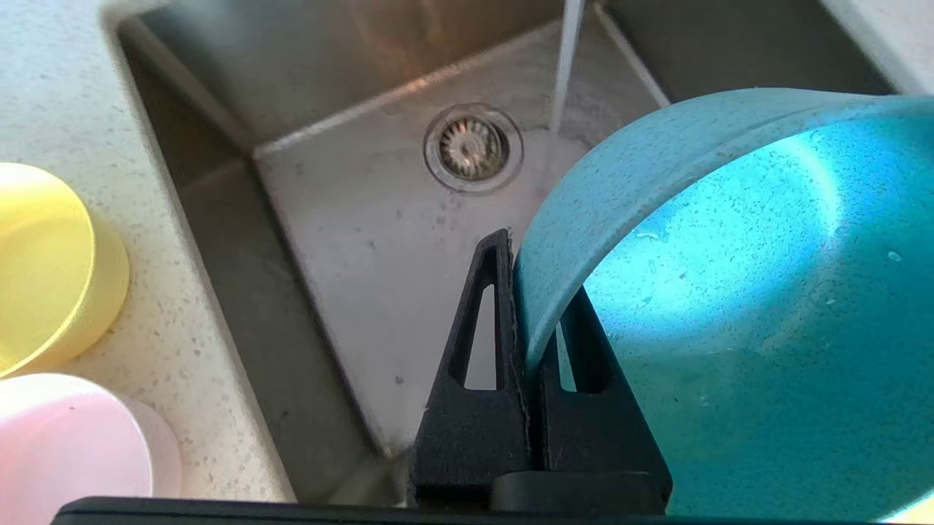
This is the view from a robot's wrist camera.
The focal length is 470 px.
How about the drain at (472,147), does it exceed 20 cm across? no
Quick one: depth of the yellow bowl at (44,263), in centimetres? 28.9 cm
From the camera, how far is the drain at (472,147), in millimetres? 585 mm
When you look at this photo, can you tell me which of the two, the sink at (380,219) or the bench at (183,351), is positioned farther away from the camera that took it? the sink
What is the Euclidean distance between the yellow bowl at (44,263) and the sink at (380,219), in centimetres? 31.4 cm
